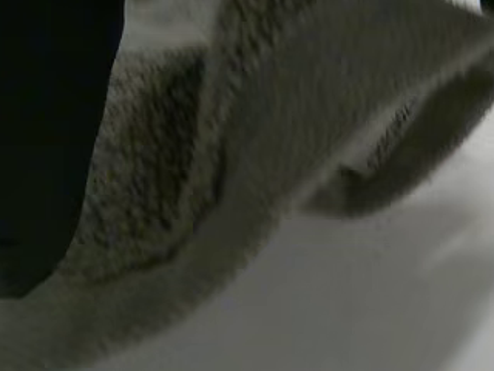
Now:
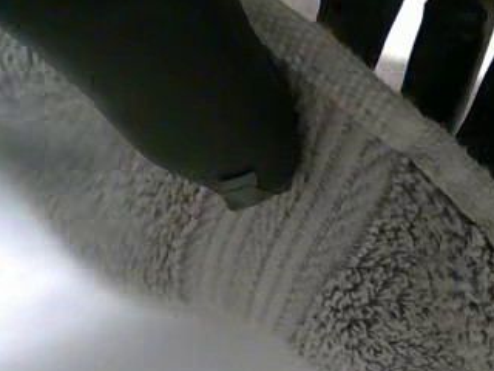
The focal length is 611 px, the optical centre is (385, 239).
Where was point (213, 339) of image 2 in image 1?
[401, 356]
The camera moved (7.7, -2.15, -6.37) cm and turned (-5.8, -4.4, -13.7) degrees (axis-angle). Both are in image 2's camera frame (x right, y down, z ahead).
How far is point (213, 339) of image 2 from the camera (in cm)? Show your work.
Match in image 1: (401, 356)
Lens distortion: small
With the camera's turn undone = (401, 356) rotated by (5.8, 4.4, 13.7) degrees = (427, 300)
Parallax in x = 427 − 213 = 214 px
Pixels from centre = 427 − 385 = 42 px
Depth = (focal length × move right − pixels from centre × move ahead) ÷ parallax = (611 × 7.7 − 42 × (-6.37)) ÷ 214 = (4704.7 − (-267.54)) ÷ 214 = 4972.24 ÷ 214 = 23.2 cm
